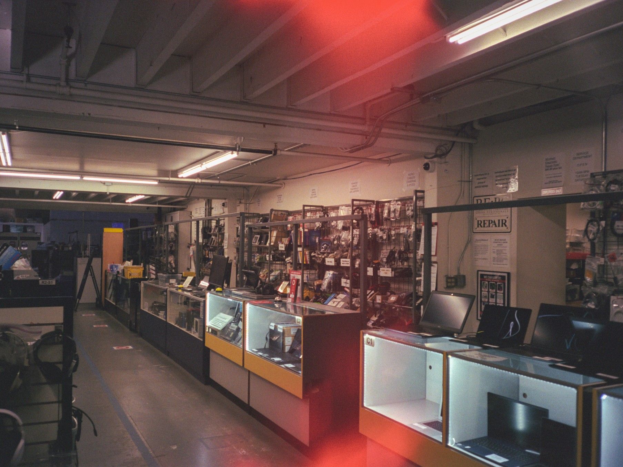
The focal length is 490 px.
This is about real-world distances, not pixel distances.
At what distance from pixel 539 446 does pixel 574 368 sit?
0.45 metres

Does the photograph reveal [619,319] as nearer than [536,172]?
Yes

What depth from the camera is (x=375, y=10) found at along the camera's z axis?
10.4 ft

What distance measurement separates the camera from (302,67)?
4077mm

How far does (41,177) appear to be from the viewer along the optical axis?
10.3 m

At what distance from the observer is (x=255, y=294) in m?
5.55

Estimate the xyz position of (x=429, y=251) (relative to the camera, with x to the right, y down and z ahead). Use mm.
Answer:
(901, 139, 3785)

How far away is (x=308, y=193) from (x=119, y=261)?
7.29m

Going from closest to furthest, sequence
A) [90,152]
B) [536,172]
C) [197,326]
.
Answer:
[536,172] < [197,326] < [90,152]

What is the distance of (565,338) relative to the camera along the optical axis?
2711 millimetres

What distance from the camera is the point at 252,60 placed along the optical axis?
4838 mm

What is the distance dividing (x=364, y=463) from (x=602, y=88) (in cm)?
400

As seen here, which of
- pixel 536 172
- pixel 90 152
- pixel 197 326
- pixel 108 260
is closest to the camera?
pixel 536 172

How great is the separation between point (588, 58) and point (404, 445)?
3.36 m

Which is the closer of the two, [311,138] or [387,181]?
[311,138]

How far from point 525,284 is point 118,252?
1172 centimetres

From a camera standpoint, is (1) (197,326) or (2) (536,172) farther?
(1) (197,326)

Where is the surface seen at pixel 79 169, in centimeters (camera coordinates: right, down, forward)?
(-481, -133, 1019)

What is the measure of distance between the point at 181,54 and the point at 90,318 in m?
8.39

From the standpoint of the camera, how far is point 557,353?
2.70 metres

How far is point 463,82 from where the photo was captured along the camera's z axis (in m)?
4.38

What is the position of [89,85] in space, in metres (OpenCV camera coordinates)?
(-2.02, -1.34, 4.47)

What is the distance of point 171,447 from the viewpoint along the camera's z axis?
419 cm
